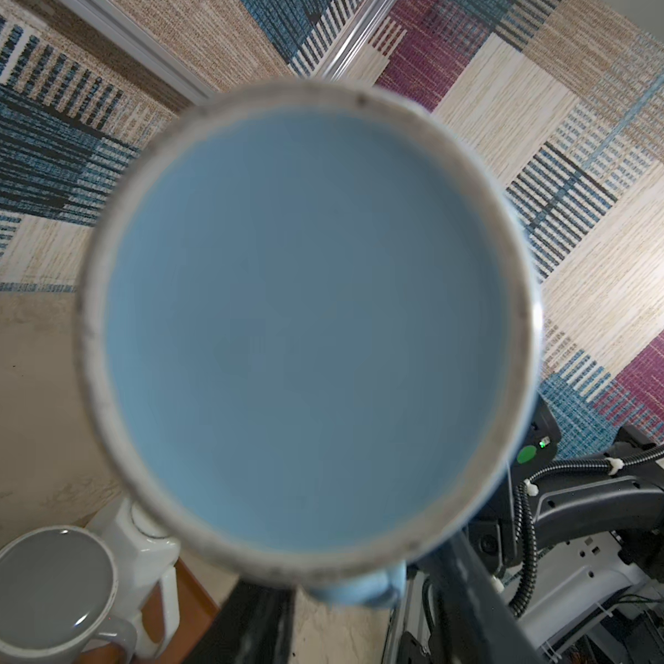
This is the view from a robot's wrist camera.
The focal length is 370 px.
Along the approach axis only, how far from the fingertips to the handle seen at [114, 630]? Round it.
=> Approximately 0.08 m.
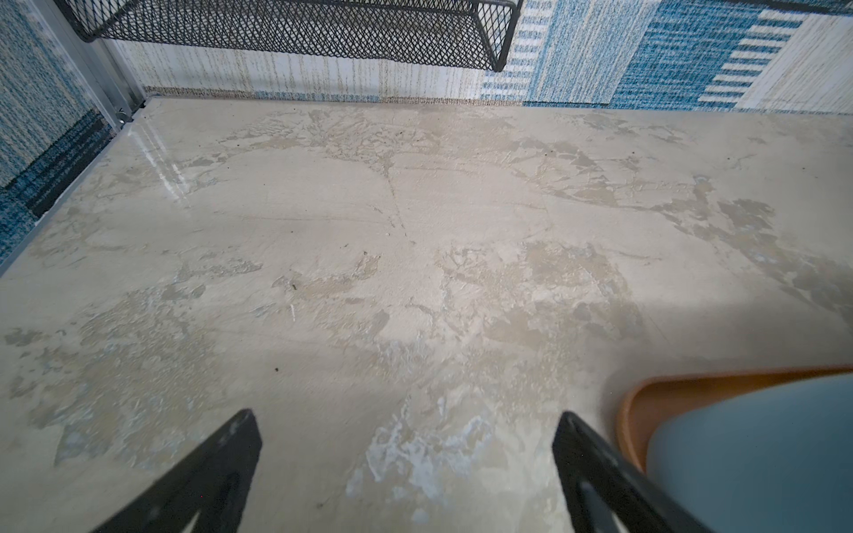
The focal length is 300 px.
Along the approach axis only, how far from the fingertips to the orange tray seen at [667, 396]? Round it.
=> Approximately 0.06 m.
